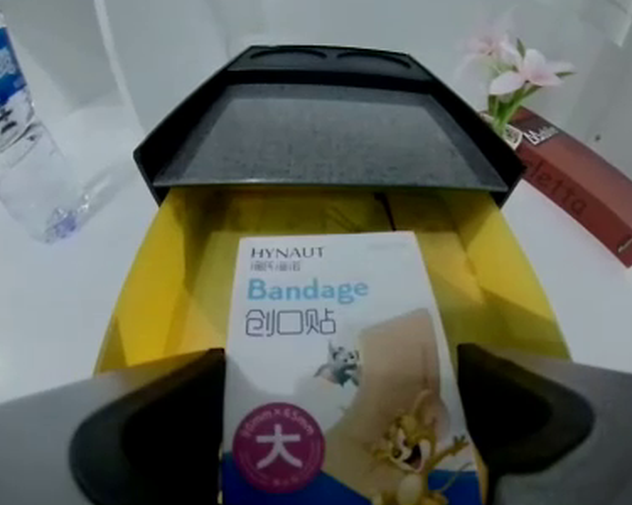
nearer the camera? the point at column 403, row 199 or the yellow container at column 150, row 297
the yellow container at column 150, row 297

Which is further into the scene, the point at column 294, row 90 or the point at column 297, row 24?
the point at column 297, row 24

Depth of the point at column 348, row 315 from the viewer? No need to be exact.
roughly 100 mm

